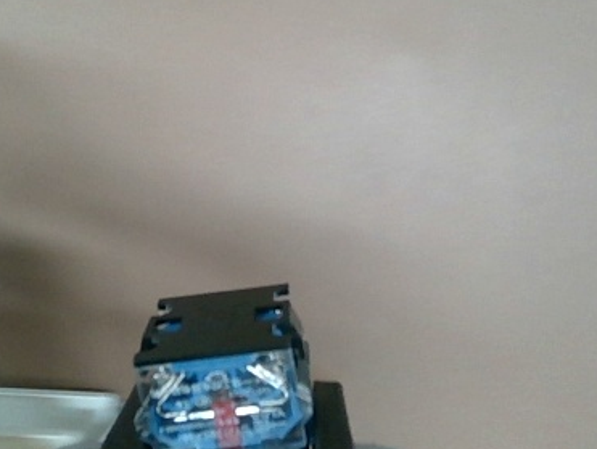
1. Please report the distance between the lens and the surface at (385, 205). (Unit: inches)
18.1 inches.
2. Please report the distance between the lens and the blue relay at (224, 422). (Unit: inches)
5.2 inches.
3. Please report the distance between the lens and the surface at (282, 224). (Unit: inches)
18.3 inches.
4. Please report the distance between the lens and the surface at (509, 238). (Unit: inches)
18.1 inches.
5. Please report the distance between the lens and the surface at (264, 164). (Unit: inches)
18.1 inches.
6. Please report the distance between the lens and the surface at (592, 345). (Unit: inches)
18.4 inches.
